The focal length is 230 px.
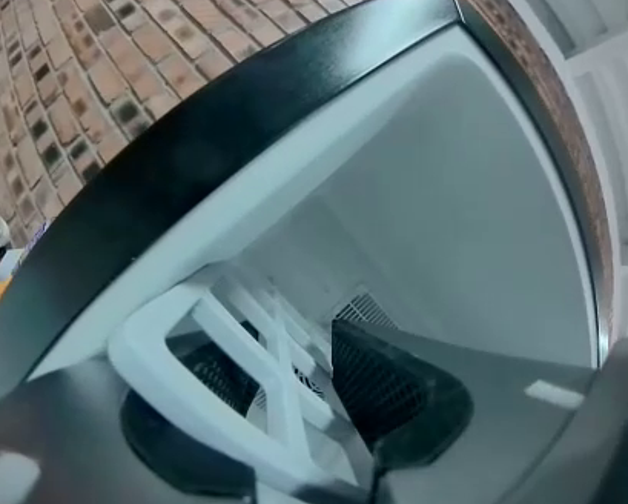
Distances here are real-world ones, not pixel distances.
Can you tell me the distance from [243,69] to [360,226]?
22.3cm

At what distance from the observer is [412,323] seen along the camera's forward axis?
30.1cm

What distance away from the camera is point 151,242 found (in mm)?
40

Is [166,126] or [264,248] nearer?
[166,126]

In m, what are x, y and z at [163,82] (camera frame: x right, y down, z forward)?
(-0.270, -0.299, 0.296)

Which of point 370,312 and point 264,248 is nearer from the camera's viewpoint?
point 264,248

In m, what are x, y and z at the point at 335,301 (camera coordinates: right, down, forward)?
(0.025, 0.058, 0.270)

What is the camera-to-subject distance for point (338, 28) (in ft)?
0.139

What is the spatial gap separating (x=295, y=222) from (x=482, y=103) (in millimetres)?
200

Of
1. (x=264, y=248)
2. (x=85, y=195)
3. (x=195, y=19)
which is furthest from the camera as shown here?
(x=195, y=19)

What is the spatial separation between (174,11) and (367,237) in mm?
575

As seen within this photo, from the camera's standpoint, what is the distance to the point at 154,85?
29.3 cm

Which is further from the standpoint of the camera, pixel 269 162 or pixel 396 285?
pixel 396 285

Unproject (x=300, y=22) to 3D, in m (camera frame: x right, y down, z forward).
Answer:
(-0.019, -0.461, 0.332)

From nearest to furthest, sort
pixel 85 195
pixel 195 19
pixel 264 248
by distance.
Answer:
1. pixel 85 195
2. pixel 264 248
3. pixel 195 19

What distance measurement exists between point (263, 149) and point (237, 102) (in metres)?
0.012

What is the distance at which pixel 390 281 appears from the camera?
0.284 meters

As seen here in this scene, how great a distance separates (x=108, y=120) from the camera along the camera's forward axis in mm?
282

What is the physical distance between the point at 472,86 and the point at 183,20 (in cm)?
54.7

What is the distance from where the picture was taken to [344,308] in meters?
0.274

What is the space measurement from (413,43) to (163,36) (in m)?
0.527

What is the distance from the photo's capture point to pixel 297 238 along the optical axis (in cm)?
24.9

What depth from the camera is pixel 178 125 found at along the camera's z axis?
3.8 centimetres
